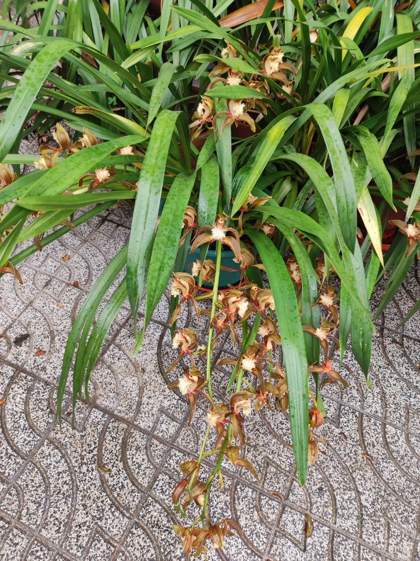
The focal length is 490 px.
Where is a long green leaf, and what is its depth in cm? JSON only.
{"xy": [289, 346], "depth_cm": 86.2}
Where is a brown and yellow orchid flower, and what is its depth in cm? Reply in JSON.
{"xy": [191, 389], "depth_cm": 89.6}
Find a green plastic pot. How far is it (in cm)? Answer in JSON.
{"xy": [224, 263], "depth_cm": 130.9}
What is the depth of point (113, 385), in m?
1.357
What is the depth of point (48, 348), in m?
1.422
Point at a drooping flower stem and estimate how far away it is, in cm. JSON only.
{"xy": [212, 317], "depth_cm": 91.2}
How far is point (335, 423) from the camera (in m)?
1.331
